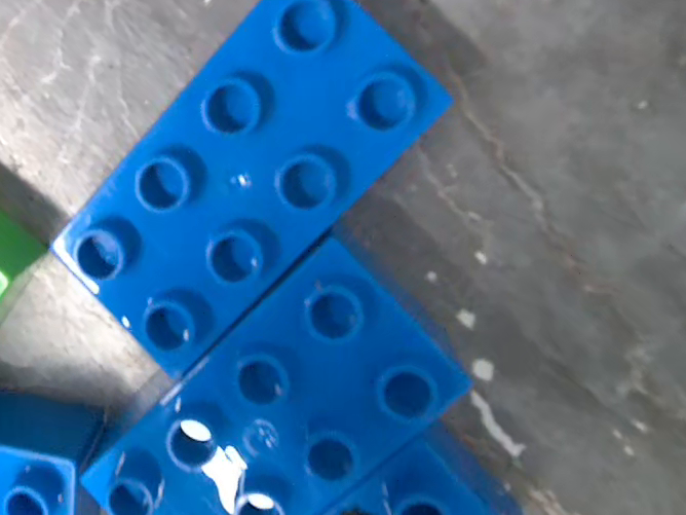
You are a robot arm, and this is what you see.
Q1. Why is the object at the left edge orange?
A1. It isn't orange; the object at the left edge is green.

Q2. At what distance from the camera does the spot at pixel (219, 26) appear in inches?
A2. About 4.9 in from the camera.

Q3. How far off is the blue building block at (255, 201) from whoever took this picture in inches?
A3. About 4.5 in from the camera.

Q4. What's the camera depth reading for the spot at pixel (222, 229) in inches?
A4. 4.4 in.

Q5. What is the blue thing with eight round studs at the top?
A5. A toy building brick

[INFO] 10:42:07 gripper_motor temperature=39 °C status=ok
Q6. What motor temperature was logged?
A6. 39 °C

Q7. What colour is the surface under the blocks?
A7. The surface is grey.

